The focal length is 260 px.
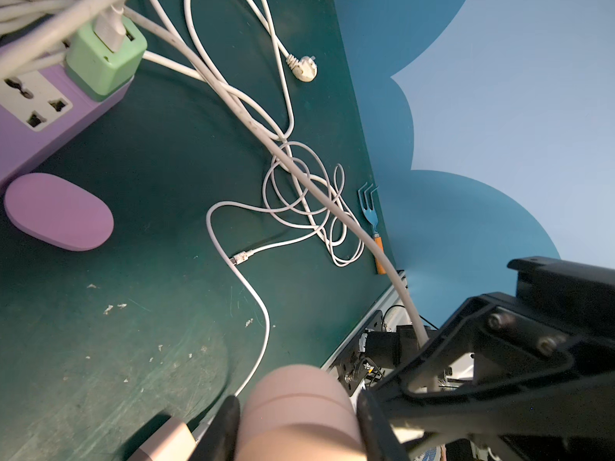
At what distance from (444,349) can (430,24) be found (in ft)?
2.180

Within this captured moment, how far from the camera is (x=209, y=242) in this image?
0.919 feet

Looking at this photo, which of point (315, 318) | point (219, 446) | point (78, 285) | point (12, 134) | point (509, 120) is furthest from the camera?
point (509, 120)

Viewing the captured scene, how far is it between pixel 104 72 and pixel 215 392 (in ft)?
0.891

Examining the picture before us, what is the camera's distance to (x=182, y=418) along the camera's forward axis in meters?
0.227

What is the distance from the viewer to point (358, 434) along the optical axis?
7.3cm

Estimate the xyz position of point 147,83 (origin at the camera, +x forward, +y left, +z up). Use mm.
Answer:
(257, 157, 133)

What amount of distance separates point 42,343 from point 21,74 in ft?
0.544

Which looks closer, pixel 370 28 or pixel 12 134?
pixel 12 134

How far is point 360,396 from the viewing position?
0.088 metres

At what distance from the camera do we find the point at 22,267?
16.5cm

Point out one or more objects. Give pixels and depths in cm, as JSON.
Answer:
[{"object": "green adapter", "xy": [105, 59], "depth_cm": 16.9}, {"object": "purple power strip", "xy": [8, 131], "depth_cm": 15.4}, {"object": "purple oval case", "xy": [57, 211], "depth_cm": 16.9}]

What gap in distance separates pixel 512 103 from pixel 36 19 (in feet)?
2.284

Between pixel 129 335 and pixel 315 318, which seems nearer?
pixel 129 335

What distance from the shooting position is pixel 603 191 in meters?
0.505

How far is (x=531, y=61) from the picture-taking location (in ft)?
1.710

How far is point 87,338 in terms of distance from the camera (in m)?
0.185

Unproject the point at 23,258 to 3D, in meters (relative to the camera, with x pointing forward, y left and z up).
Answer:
(0.166, 0.194, -0.018)
